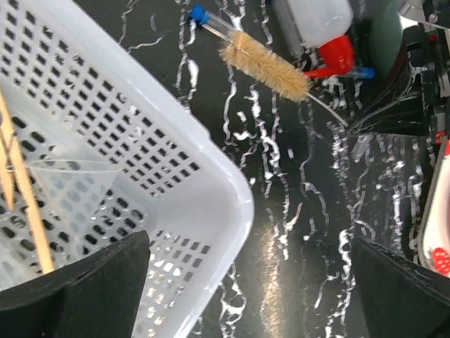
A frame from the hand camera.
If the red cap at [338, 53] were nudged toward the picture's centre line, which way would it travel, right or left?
left
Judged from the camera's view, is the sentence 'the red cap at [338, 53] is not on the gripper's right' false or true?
false
